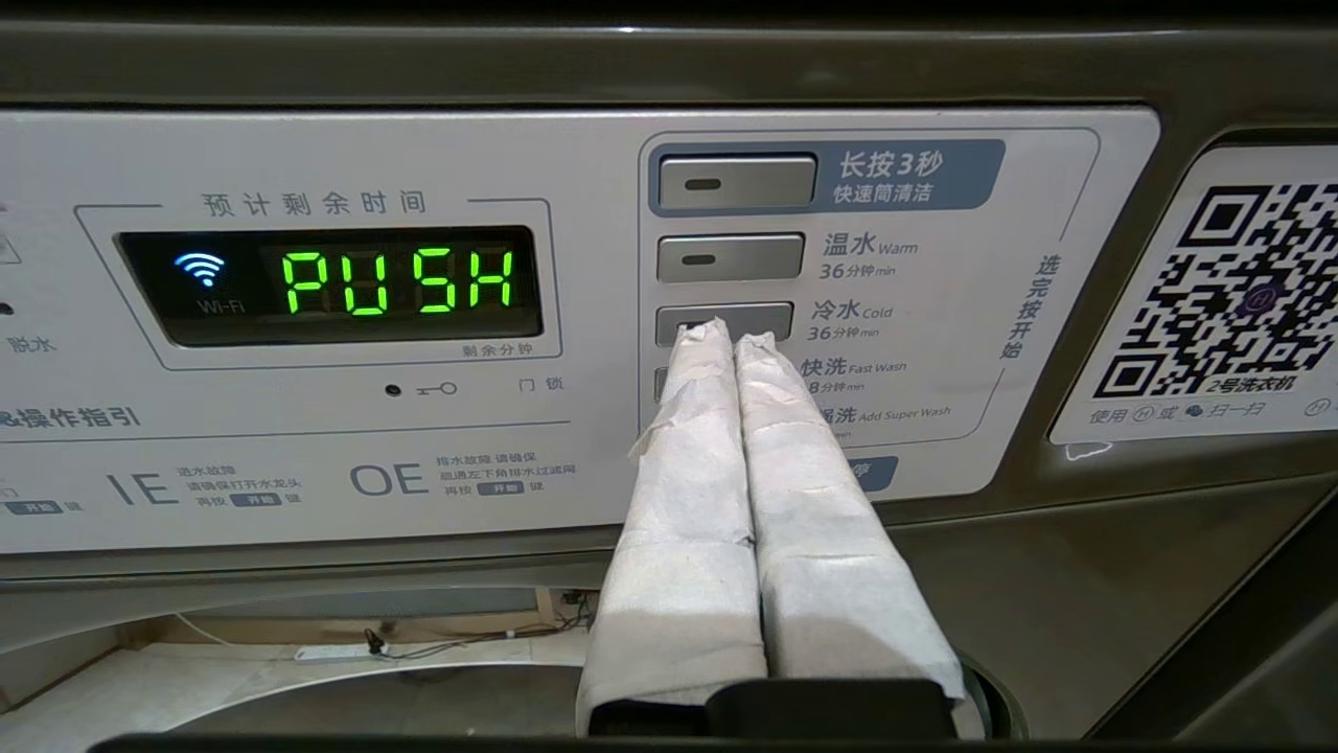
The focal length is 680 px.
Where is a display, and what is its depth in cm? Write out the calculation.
Pixel: (406, 283)
Opposite edges: (142, 289), (536, 283)
Apparent size = √((536 − 142)² + (289 − 283)²) = 394 px
Physical size ≈ 6.9 cm
Depth = focal length × physical size / apparent size = 680 × 6.9 / 394 = 11.9 cm
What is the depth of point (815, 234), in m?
0.13
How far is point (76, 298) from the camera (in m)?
0.12
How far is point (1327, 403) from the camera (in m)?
0.20
